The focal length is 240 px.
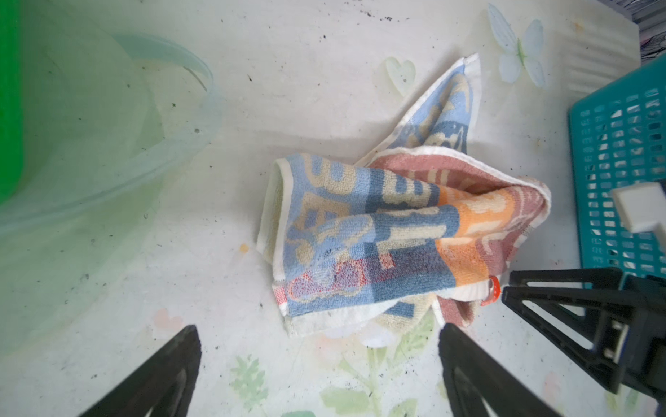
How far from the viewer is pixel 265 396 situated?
0.553ft

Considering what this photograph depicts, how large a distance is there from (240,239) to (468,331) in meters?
0.234

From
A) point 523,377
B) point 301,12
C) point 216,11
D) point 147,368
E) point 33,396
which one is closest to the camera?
point 147,368

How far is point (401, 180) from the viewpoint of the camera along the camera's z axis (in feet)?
0.573

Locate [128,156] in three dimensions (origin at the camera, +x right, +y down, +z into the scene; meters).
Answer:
(-0.122, -0.029, 0.138)

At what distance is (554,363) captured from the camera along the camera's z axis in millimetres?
307

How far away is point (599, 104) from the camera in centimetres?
29.9

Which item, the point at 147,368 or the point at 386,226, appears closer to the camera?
the point at 147,368

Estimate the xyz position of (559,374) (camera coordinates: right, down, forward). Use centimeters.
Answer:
(27.1, 18.6, 31.1)

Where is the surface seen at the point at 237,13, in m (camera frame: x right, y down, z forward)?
(-0.067, -0.128, 0.165)

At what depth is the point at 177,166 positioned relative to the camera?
14.8 centimetres

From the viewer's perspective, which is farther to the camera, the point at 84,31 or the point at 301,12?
the point at 301,12

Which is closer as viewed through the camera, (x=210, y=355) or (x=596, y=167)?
(x=210, y=355)

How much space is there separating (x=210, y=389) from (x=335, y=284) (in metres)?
0.101

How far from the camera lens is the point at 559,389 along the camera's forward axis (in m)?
0.310

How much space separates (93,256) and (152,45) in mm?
123

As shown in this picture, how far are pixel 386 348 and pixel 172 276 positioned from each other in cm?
17.2

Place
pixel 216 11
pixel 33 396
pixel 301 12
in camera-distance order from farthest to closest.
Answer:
1. pixel 301 12
2. pixel 216 11
3. pixel 33 396

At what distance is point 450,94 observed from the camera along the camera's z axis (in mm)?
236

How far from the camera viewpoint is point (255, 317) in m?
0.167

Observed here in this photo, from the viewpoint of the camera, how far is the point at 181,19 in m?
0.150

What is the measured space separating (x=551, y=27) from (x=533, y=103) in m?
0.112

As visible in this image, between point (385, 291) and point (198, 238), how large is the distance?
4.97 inches
